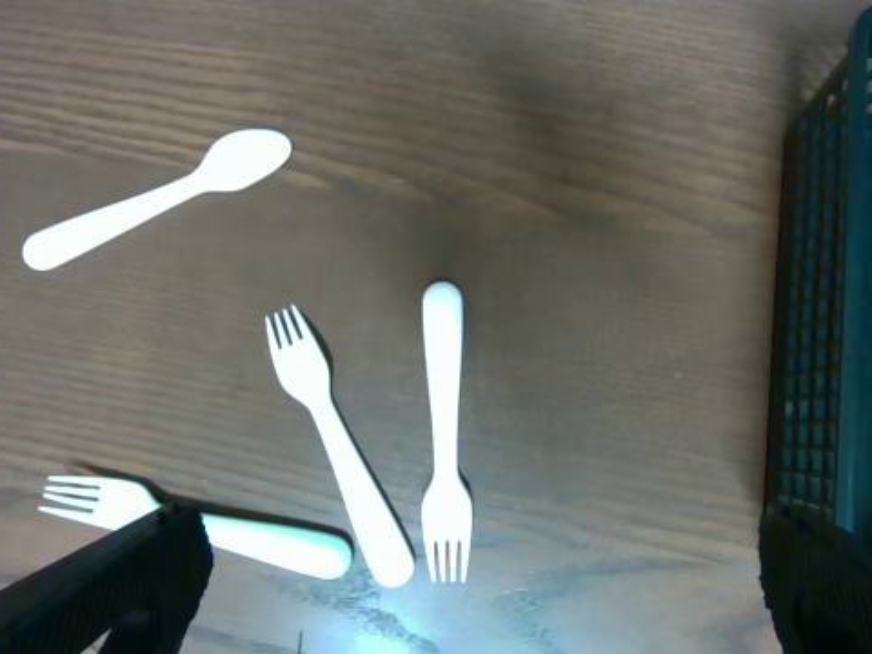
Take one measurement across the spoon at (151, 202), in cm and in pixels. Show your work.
Actual span ≈ 16.1 cm
Opposite edges: (28, 264), (285, 136)
Apparent span = √((285 - 28)² + (264 - 136)²) = 287 px
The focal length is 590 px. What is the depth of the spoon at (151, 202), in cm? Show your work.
Distance = focal length · actual span / apparent span = 590 · 16.1 / 287 = 33.1 cm
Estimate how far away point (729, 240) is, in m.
0.342
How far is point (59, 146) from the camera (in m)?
0.341
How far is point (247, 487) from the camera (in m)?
0.314
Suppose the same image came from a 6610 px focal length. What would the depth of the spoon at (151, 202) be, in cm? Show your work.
Distance = focal length · actual span / apparent span = 6610 · 16.1 / 287 = 370.8 cm
